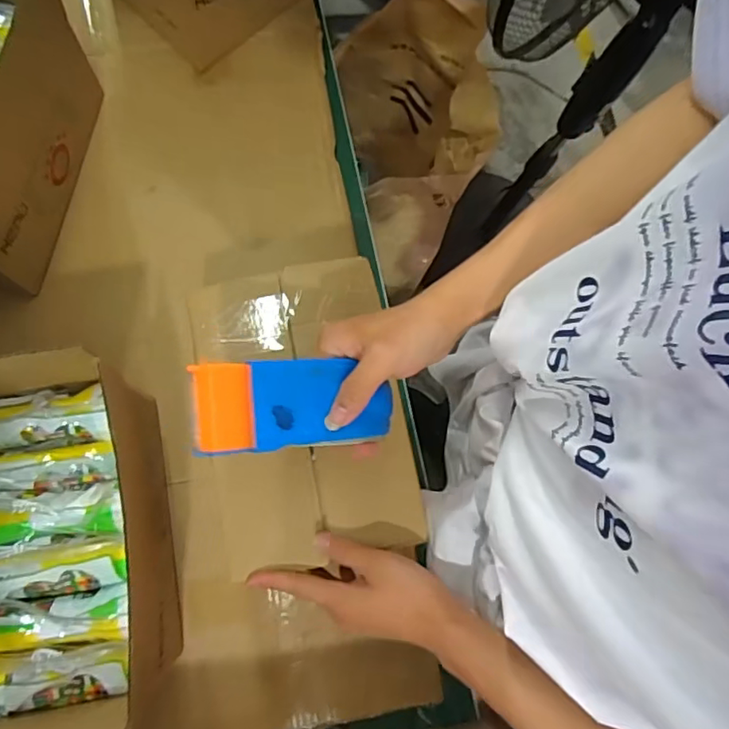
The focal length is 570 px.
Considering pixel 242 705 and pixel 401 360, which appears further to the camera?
pixel 242 705

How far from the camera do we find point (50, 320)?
59.3cm

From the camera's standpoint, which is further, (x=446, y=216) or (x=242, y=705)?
(x=446, y=216)

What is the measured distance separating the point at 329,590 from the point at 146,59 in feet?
2.110

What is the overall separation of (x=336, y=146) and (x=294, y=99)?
0.075 m

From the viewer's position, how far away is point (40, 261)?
597 millimetres

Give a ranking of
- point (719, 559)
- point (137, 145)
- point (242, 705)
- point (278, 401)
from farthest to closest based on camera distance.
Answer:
point (137, 145) > point (242, 705) > point (278, 401) > point (719, 559)

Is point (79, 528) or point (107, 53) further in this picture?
point (107, 53)

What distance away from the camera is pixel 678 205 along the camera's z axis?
0.263 meters

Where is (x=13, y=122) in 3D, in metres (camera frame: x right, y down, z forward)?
(-0.338, -0.230, 0.530)

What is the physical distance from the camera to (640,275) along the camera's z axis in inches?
10.90

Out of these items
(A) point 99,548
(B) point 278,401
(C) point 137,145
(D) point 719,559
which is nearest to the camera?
(D) point 719,559

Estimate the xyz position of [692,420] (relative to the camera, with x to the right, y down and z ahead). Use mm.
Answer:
(128, 23, 237)

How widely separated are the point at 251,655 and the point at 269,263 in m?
0.420

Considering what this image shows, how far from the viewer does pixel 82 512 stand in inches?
18.64

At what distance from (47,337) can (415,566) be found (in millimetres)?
443

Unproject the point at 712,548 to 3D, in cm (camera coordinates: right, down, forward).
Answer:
(12.3, 6.7, 21.5)

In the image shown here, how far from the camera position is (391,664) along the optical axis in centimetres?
58.6

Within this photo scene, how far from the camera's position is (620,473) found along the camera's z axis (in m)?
0.267

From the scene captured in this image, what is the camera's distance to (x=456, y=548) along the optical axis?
1.586 feet

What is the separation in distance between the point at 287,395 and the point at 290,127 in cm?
43.7

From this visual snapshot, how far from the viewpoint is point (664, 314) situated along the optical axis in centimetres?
24.5

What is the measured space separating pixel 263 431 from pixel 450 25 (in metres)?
0.890
